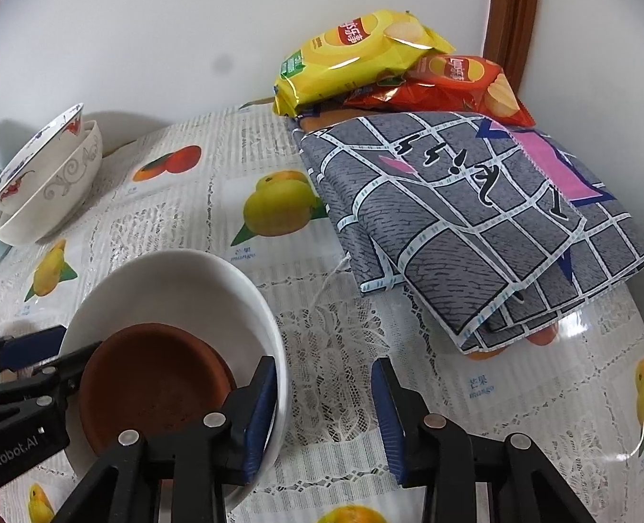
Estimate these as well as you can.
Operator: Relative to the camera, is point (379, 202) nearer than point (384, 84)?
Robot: Yes.
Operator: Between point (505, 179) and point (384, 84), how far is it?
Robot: 15.8 cm.
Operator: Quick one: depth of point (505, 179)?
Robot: 18.6 cm.
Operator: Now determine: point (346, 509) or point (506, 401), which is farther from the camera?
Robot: Point (506, 401).
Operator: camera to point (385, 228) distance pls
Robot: 13.5 cm.
